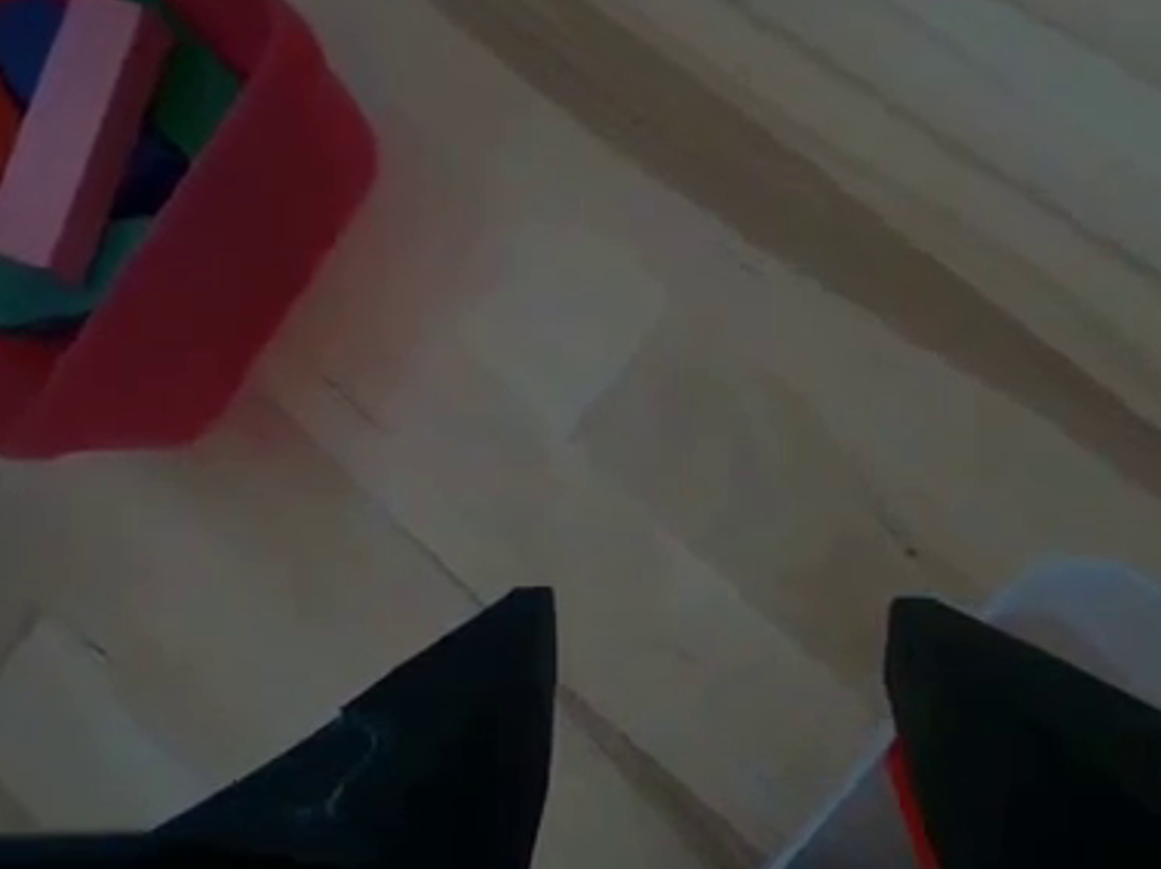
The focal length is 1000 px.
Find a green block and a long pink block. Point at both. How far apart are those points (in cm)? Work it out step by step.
Green block: pixel (195, 93), depth ≈ 27.3 cm
Long pink block: pixel (109, 53), depth ≈ 26.2 cm
Offset in the image plane ≈ 1.9 cm
Depth offset = 27.3 - 26.2 = 1.1 cm
Distance = sqrt(offset in the image plane^2 + depth offset^2) = sqrt(1.9^2 + 1.1^2) = 2.2 cm
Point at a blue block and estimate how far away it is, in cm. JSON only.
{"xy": [19, 26], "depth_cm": 28.6}
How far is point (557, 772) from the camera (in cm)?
24.9
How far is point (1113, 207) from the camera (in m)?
0.237
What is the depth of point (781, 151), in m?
0.255
